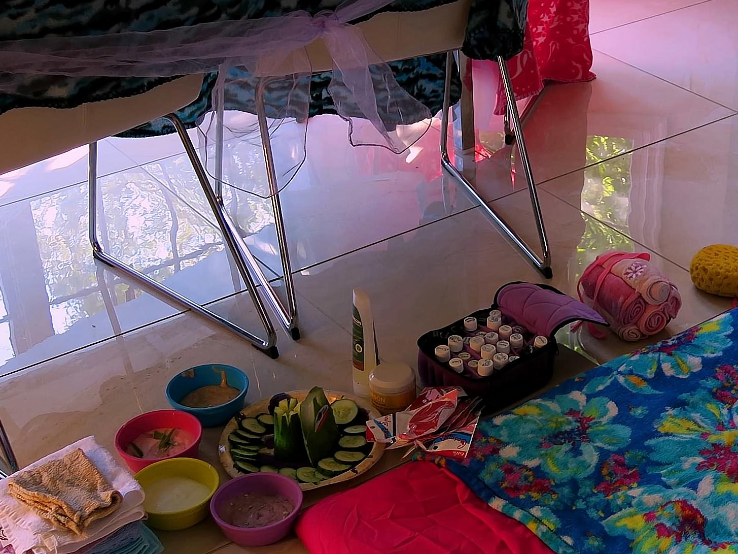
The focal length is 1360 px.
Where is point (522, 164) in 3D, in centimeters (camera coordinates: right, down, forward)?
(31, -23, 273)

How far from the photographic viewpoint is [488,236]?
111 inches

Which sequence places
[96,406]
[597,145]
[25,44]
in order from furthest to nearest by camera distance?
[597,145]
[96,406]
[25,44]

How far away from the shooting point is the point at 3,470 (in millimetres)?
2248

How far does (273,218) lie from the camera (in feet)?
9.31

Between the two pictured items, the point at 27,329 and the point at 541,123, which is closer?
the point at 27,329

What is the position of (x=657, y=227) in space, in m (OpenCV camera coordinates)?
(0.61, -0.10, 2.80)

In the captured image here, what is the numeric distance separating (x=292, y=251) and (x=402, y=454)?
2.37 ft

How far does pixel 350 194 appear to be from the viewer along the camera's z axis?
301 centimetres

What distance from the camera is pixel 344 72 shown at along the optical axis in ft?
7.79

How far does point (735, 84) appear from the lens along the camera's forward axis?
3.41 meters

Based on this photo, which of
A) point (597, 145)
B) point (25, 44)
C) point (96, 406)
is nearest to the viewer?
point (25, 44)

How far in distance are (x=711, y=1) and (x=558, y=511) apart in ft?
7.80

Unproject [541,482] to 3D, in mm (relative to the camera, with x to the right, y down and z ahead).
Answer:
(266, 316, 2063)

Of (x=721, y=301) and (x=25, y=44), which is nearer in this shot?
(x=25, y=44)

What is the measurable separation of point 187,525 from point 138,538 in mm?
106

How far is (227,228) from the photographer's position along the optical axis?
256cm

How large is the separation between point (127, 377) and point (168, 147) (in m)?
0.94

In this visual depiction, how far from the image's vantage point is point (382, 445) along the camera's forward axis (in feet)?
7.19

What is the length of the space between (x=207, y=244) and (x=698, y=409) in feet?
3.71

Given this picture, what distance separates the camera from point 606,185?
297 centimetres

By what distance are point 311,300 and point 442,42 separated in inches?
22.0
